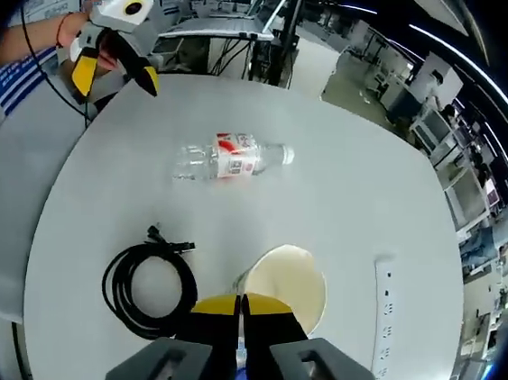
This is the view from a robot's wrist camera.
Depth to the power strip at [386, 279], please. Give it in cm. 23.2 cm.
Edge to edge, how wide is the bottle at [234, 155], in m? 0.058 m.
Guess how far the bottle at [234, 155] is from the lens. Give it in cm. 23.0 cm.
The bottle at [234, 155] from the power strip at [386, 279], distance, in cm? 31.9 cm.
